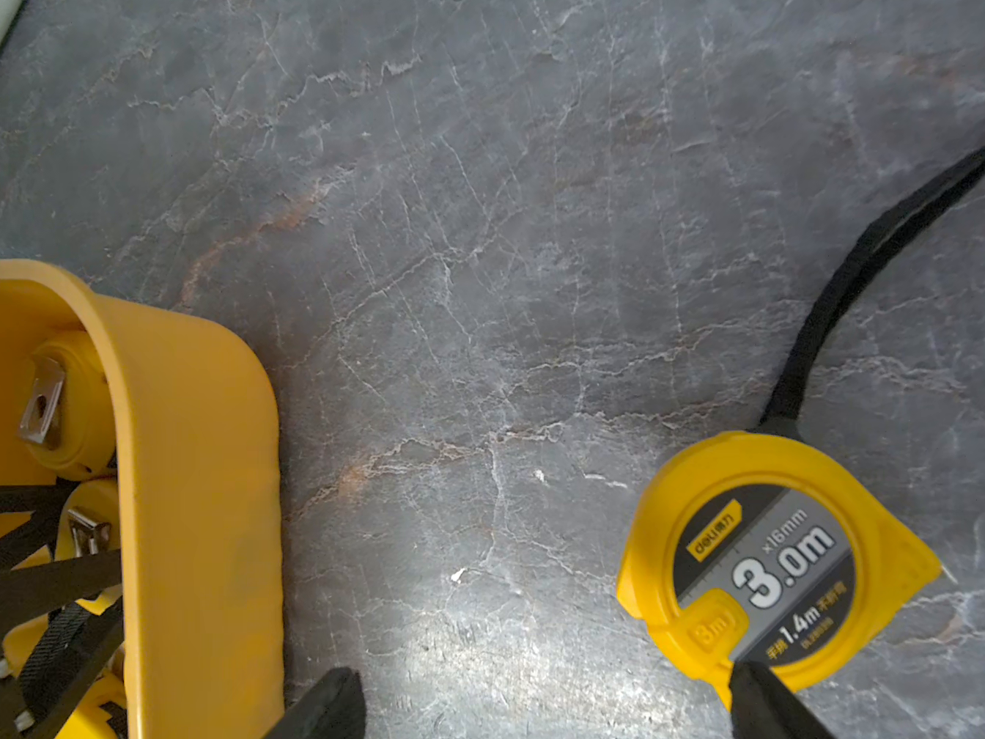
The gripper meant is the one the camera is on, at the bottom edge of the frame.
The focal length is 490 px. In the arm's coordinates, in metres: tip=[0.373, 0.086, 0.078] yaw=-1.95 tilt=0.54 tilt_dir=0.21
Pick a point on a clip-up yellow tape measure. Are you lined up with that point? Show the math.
Clip-up yellow tape measure: pixel (774, 566)
Spot straight below the gripper: (611, 588)
Error right in the picture ≈ 0.044 m
Error up in the picture ≈ 0.020 m
Picture right, in the arm's axes = (cos(yaw), sin(yaw)) = (cos(-1.95), sin(-1.95)) = (-0.370, -0.929)
Picture up, in the arm's axes = (-sin(yaw), cos(yaw)) = (0.929, -0.370)
Move = error right × picture right + error up × picture up = 0.044 × (-0.370, -0.929) + 0.020 × (0.929, -0.370) = (0.002, -0.048) m
Goal = tip + move = (0.373, 0.086) + (0.002, -0.048) = (0.375, 0.038) m
Length of the move = √(0.002² + (-0.048)²) = 0.048 m
Lined up (within 0.02 m)? 0.048 ≥ 0.02, so no
